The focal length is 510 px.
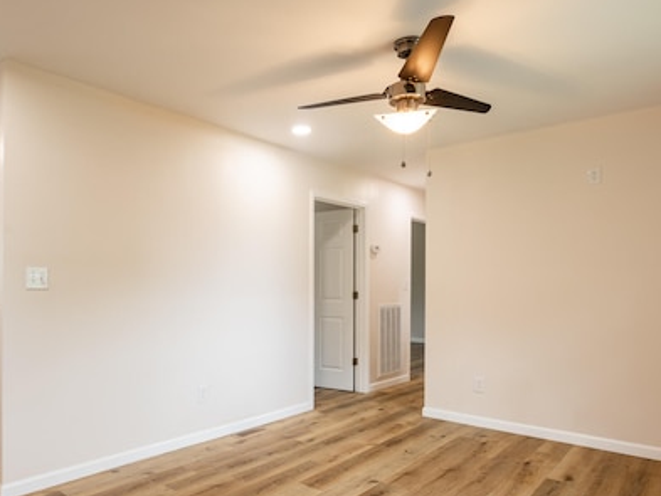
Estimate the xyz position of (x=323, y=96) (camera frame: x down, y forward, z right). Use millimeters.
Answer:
(-1025, 3488, -65)

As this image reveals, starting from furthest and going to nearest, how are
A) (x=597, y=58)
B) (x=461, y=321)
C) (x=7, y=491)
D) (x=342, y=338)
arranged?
1. (x=342, y=338)
2. (x=461, y=321)
3. (x=597, y=58)
4. (x=7, y=491)

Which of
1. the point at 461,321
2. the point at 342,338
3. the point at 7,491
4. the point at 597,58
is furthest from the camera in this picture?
the point at 342,338

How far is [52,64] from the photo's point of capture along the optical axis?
9.15 ft

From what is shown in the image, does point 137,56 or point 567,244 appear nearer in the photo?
point 137,56

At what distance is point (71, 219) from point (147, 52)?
3.67 feet

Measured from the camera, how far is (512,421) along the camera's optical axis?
446cm

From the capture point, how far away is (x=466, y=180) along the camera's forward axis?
4.81 metres

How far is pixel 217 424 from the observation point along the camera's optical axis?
154 inches

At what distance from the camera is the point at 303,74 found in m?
3.10

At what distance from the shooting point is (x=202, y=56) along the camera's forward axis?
2801 millimetres

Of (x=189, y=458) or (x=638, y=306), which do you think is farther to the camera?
(x=638, y=306)

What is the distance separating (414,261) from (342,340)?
4.54 metres

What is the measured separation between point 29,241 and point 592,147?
4.09 m

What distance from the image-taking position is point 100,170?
3149mm

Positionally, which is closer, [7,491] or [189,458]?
[7,491]

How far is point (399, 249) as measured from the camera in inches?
251

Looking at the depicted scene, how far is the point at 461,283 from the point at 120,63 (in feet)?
11.1

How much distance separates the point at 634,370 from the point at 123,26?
4.11 metres

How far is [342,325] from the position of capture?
577cm

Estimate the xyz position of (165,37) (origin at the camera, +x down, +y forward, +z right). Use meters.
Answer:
(-1.10, 2.57, -0.87)

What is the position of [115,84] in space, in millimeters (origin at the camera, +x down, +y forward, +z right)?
(-1050, 3112, -1391)

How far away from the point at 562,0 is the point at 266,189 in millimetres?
2651
